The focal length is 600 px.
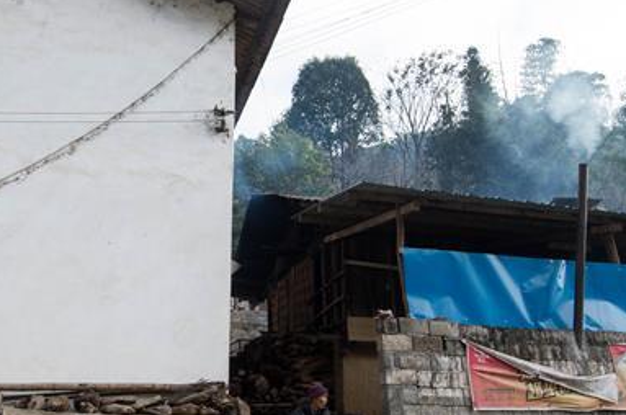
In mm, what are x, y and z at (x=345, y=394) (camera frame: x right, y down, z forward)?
(478, 3215, 10716)

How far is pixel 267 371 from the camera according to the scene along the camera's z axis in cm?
1172

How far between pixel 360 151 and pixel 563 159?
11569mm

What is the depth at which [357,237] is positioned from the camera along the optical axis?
1175cm

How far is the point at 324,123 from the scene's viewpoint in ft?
134

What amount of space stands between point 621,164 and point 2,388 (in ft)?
108

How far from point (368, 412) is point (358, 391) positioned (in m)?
0.39

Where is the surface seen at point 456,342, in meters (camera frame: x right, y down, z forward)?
(1.82, 1.77, 8.40)

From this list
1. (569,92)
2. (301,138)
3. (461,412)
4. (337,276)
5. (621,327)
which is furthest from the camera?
(569,92)

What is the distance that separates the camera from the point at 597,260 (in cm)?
1240

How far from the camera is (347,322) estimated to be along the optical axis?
1079 cm

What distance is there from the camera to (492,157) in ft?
114

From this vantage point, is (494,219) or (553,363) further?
(494,219)

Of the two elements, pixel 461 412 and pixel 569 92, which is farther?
pixel 569 92

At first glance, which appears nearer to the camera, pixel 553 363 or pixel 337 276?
pixel 553 363

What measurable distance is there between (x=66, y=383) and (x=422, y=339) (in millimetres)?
4532

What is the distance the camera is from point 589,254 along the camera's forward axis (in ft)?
39.5

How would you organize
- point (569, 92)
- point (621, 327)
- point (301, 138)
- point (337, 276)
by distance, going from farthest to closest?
point (569, 92), point (301, 138), point (337, 276), point (621, 327)

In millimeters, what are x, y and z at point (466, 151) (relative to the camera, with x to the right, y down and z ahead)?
(8215, -3198, 35133)

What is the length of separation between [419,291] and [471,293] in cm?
84

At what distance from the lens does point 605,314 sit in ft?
32.2

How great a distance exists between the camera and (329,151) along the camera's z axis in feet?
132

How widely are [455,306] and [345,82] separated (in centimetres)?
3423
